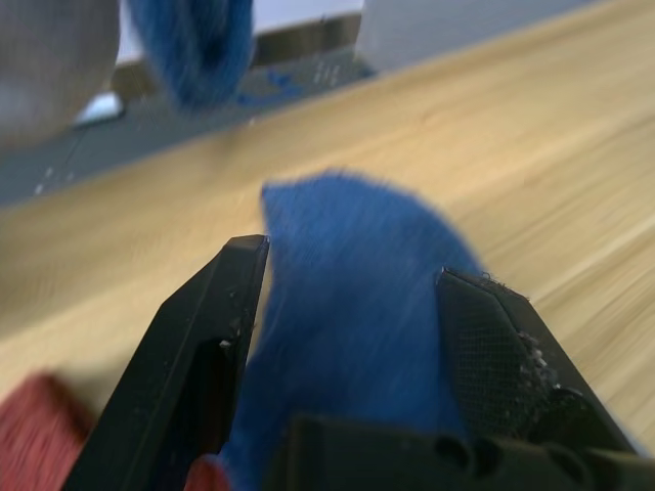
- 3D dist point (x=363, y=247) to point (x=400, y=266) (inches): 0.5
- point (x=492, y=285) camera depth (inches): 3.5
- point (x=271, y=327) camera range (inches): 3.9
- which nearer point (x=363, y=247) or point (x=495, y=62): point (x=363, y=247)
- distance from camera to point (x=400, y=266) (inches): 4.4
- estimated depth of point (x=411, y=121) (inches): 7.4
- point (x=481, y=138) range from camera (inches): 7.2
